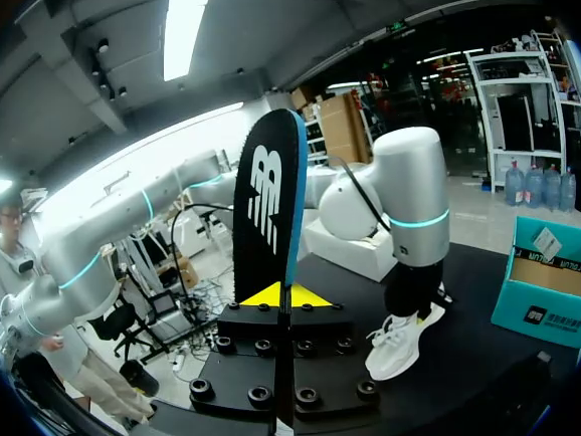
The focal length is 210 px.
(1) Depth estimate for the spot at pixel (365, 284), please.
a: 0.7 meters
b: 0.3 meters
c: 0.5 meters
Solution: a
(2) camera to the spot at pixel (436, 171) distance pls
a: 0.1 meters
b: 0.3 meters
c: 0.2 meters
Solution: c
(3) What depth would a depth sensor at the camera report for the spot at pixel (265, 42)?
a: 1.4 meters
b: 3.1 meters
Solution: b
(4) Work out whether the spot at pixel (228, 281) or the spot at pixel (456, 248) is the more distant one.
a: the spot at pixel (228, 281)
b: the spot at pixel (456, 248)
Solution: a
